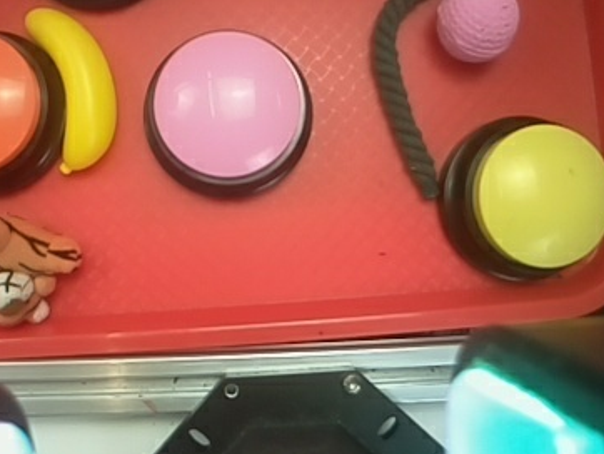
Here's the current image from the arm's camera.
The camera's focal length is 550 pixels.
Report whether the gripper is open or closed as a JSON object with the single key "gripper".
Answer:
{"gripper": "open"}
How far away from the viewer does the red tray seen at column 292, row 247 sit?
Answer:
roughly 308 mm
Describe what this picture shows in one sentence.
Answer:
A red tray seen from a gripper's camera holds orange, pink and yellow-green domed buttons, a yellow banana, a dark rope, a textured pink ball and an orange toy with dark stripes.
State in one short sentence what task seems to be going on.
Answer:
The robot seems to be getting ready to press a button or pick up an item from the tray.
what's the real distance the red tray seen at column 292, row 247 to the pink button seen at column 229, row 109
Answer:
roughly 85 mm
